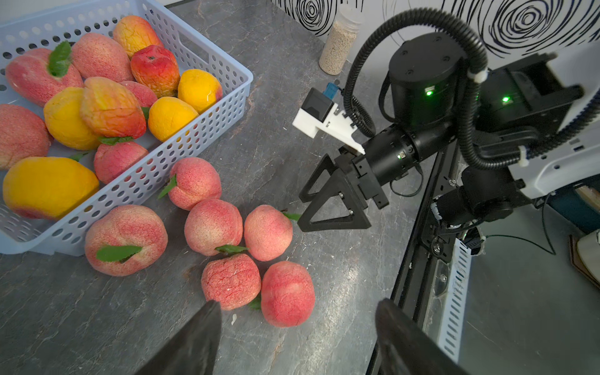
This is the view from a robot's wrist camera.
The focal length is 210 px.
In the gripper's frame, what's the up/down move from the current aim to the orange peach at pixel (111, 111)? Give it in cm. up 5.3cm
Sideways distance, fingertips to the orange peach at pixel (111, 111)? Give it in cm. left 21.8cm
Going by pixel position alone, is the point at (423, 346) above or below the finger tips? below
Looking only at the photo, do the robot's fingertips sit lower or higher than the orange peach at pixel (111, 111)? lower
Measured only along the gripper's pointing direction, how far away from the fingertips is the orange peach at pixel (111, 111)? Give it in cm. approximately 19.5cm
